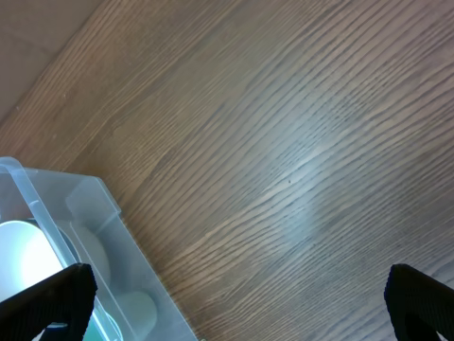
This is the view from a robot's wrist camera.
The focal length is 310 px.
Question: What's the range from the camera to the container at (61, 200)? Round it. Write numbers in words.
Answer: Thirty-seven centimetres.

Question: How far should you strafe to line up with the container? Round it. Write numbers in words.
Answer: Twenty-one centimetres left.

